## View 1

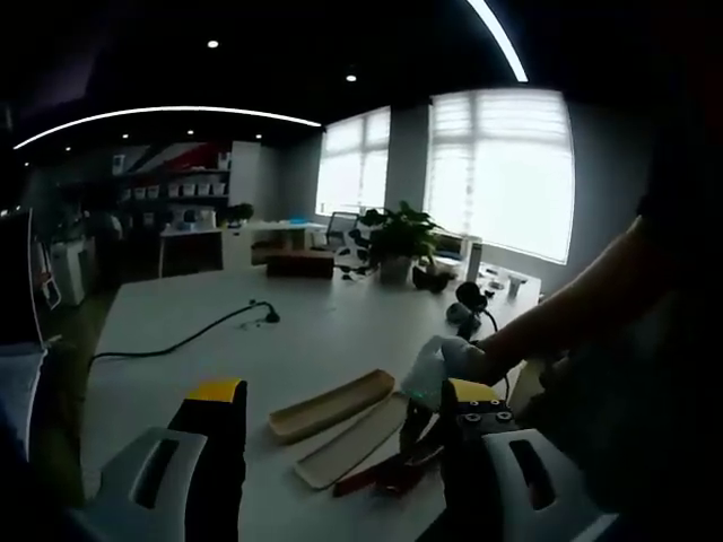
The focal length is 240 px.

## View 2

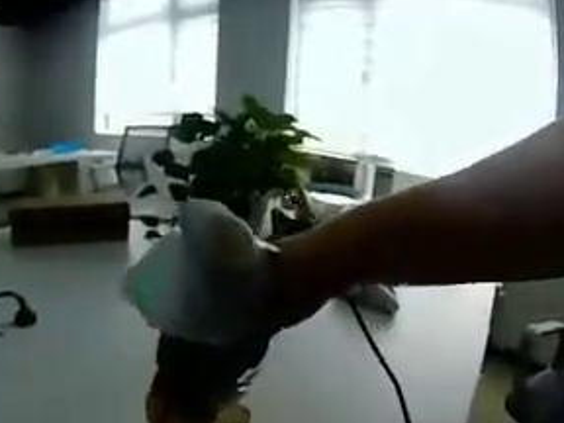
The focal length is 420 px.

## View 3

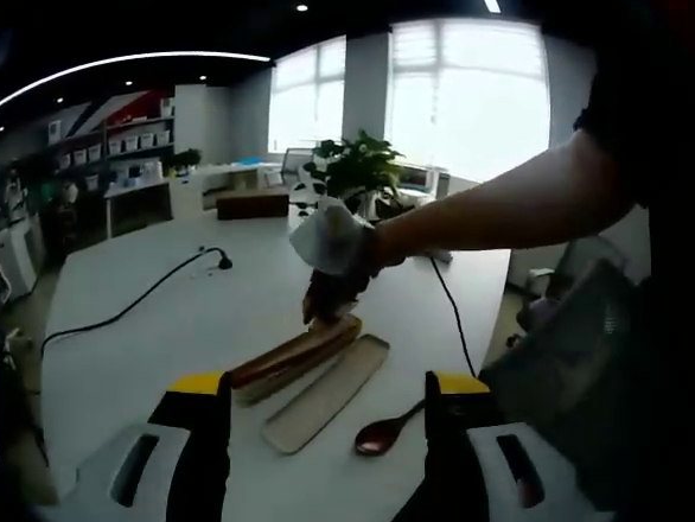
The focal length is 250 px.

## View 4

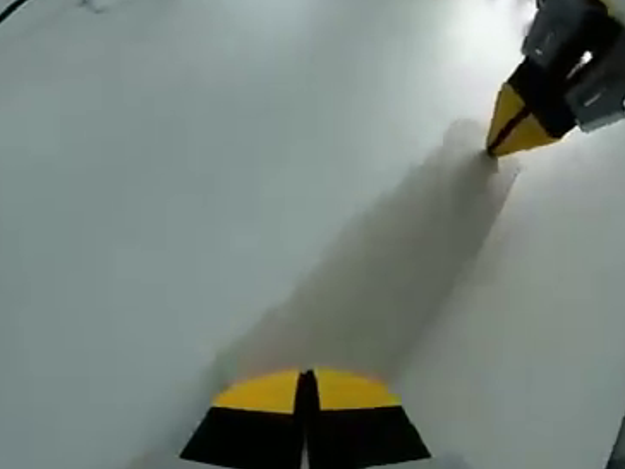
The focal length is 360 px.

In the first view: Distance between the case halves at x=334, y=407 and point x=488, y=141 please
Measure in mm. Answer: About 2986 mm, straight-line.
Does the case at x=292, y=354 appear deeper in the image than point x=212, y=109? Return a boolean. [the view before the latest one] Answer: false
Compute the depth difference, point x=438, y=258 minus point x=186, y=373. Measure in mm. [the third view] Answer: Something like 438 mm.
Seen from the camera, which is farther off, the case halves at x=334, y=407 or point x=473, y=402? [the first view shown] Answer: The case halves at x=334, y=407 lie farther out.
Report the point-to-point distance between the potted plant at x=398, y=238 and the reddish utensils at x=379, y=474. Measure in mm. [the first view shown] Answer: I'd say 943 mm.
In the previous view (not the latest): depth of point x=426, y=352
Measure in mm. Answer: The depth is 386 mm.
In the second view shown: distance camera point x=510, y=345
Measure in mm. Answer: 2094 mm or so.
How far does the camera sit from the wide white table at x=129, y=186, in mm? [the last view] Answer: 179 mm from the camera.
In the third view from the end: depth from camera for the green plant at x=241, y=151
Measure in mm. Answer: I'd estimate 1051 mm.
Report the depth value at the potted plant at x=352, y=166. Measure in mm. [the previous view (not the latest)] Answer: About 971 mm.
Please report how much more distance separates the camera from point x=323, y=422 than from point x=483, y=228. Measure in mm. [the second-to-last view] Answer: Just about 49 mm.
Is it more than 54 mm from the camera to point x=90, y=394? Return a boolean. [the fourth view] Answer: true
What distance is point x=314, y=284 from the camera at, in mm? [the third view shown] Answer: I'd say 352 mm.
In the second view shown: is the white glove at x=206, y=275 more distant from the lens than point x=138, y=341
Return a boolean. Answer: false
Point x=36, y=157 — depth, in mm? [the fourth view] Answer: 170 mm or so.
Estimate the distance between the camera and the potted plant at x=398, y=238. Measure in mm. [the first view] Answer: It's about 1058 mm away.
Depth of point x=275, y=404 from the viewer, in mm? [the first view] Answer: Point x=275, y=404 sits about 343 mm away.
